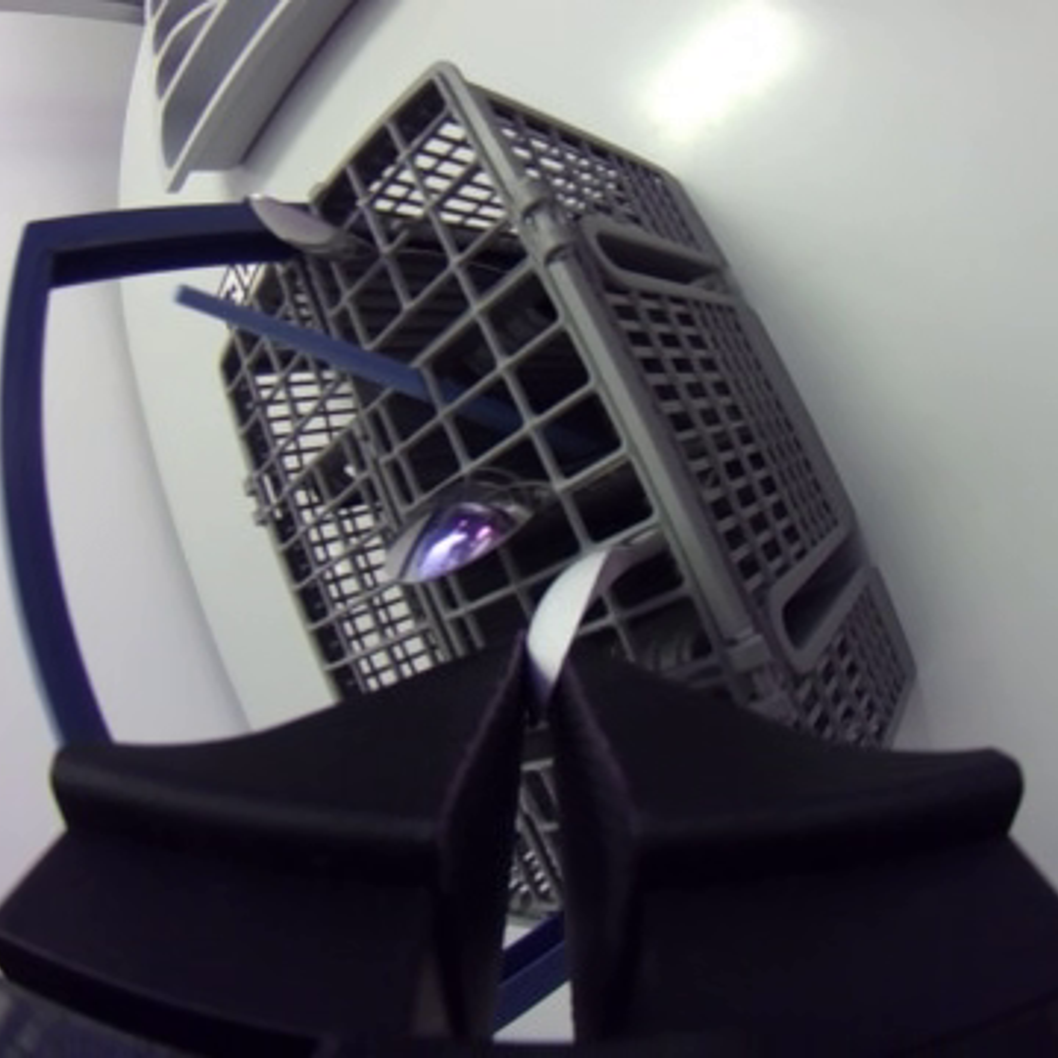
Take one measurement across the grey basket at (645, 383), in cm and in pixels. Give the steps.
Actual size ≈ 17.6 cm
Opposite edges: (286, 566), (775, 355)
Size in pixels = √((775 − 286)² + (566 − 355)²) = 533 px
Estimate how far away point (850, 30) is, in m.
0.177
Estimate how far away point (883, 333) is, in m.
0.195
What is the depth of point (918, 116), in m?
0.171
